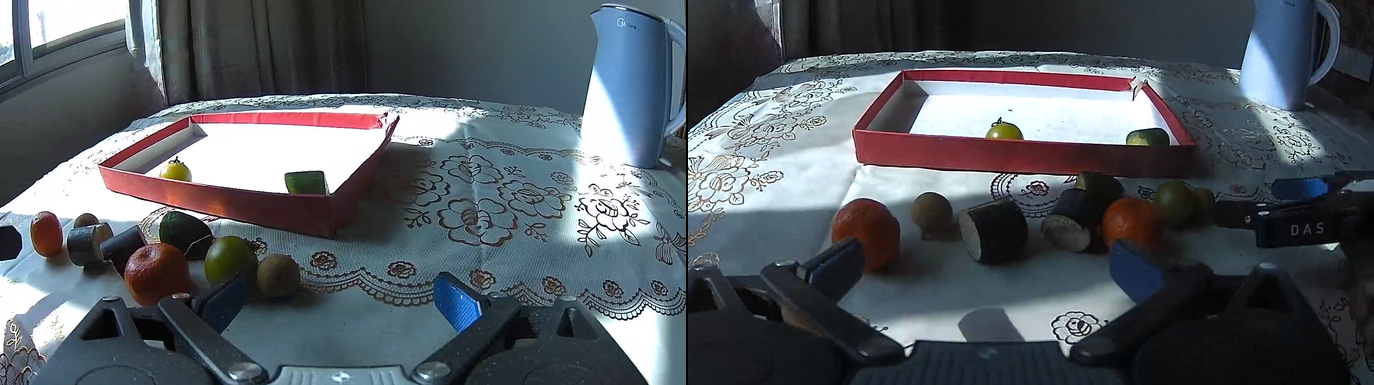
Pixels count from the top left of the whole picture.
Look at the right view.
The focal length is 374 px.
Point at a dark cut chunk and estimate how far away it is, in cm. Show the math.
Position in the image: (996, 231)
Endpoints: (964, 243), (1027, 222)
Span in the image = √((1027 − 964)² + (243 − 222)²) = 66 px
Real span ≈ 4.2 cm
Depth = focal length × real span ÷ span in the image = 374 × 4.2 ÷ 66 = 23.8 cm
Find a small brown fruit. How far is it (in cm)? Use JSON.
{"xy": [932, 208], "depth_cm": 24.7}
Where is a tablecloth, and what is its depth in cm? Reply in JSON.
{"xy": [748, 153], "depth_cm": 33.8}
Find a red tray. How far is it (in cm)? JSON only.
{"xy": [1022, 155], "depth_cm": 31.3}
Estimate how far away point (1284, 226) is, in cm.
16.5
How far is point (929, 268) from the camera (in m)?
0.223
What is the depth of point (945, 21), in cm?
129.5
